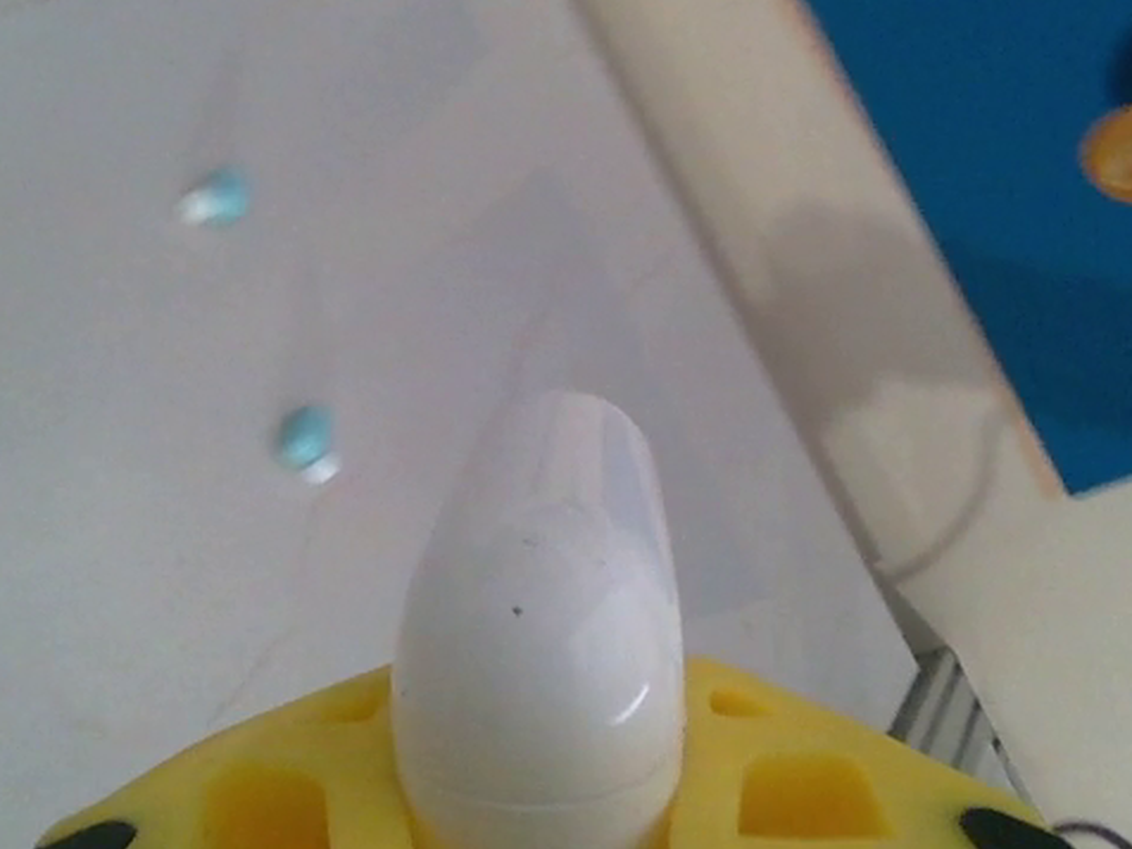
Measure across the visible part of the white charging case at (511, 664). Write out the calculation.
Real size ≈ 2.0 cm
Endpoints: (393, 664), (683, 664)
Size in the image = 683 − 393 = 290 px
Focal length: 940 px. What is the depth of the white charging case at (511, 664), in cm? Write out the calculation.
Distance = focal length × real size ÷ size in the image = 940 × 2.0 ÷ 290 = 6.5 cm
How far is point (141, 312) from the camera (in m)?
0.316
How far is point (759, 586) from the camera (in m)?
0.537
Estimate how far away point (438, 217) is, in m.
0.463
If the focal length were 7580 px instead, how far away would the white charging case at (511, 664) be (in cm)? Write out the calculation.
Distance = focal length × real size ÷ size in the image = 7580 × 2.0 ÷ 290 = 52.3 cm
